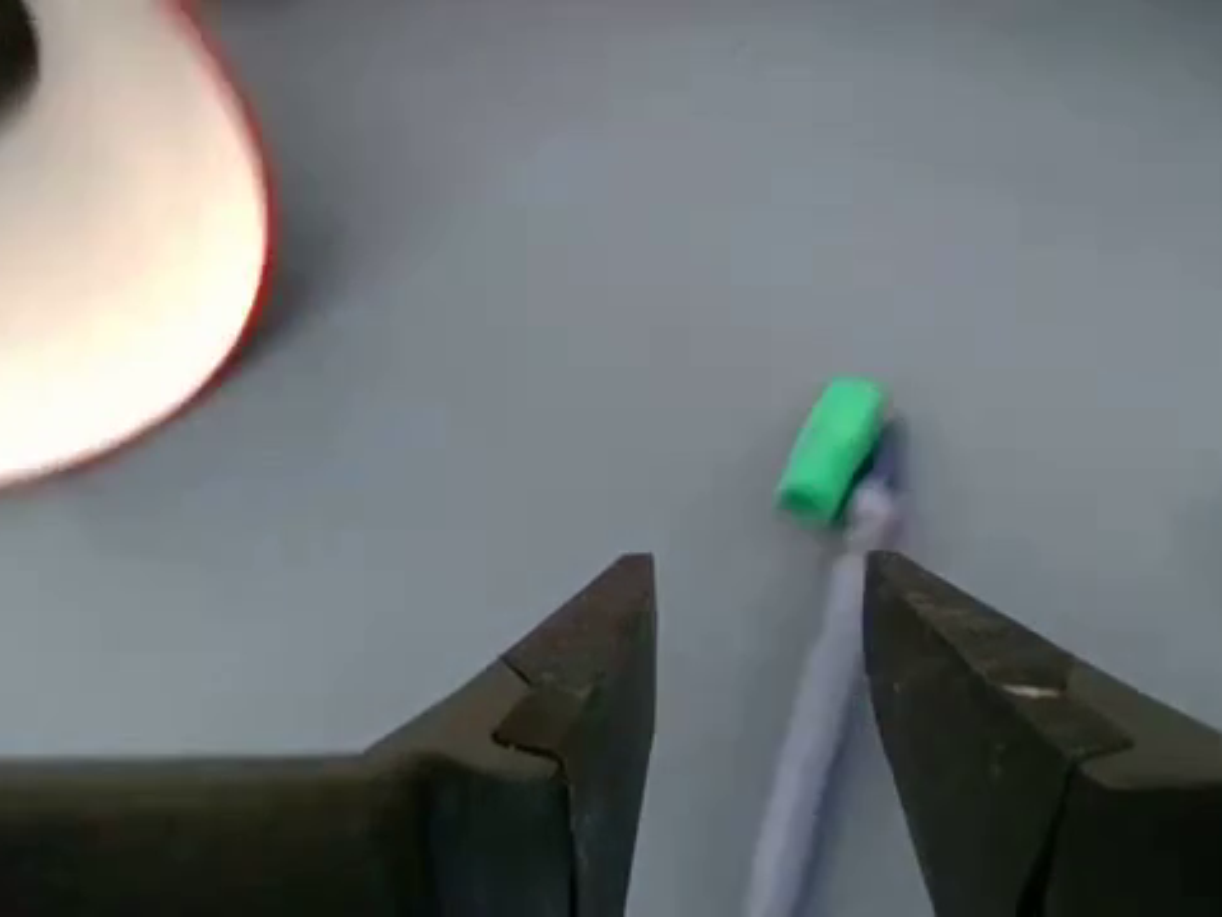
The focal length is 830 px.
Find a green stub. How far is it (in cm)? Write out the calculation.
Pixel: (836, 452)
Opposite edges: (797, 515), (869, 383)
Apparent size = √((869 − 797)² + (515 − 383)²) = 150 px
True size ≈ 2.4 cm
Distance from the camera = focal length × true size / apparent size = 830 × 2.4 / 150 = 13.3 cm
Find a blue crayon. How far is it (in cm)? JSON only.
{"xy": [815, 714], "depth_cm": 12.8}
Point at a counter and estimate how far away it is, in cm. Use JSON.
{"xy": [637, 255], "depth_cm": 15.2}
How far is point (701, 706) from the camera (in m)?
0.133
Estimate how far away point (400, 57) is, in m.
0.173
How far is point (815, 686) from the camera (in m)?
0.128
